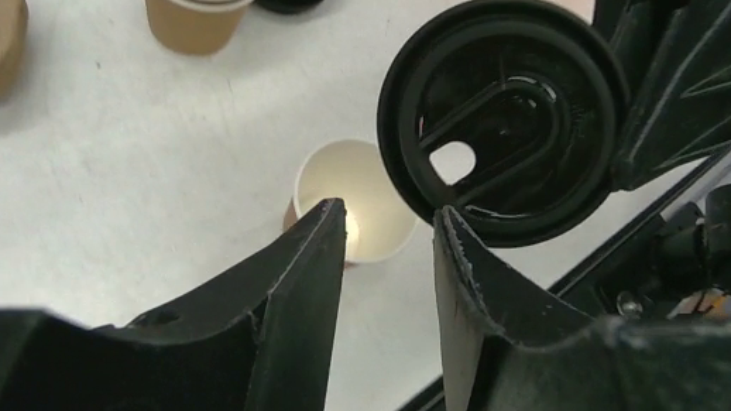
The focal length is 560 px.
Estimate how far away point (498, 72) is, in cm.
19.4
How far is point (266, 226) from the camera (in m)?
0.43
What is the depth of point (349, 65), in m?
0.52
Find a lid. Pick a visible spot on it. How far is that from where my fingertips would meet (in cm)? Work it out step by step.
Where the fingertips would meet: at (387, 214), depth ≈ 14.9 cm
Lid: at (508, 76), depth ≈ 19.3 cm
Ahead = object depth - fingertip depth = 19.3 - 14.9 = 4.4 cm
Right of the fingertips ≈ 4.1 cm
Down from the fingertips ≈ -4.3 cm
Total distance = √(ahead² + right² + down²) = √(4.4² + 4.1² + (-4.3)²) = 7.4 cm
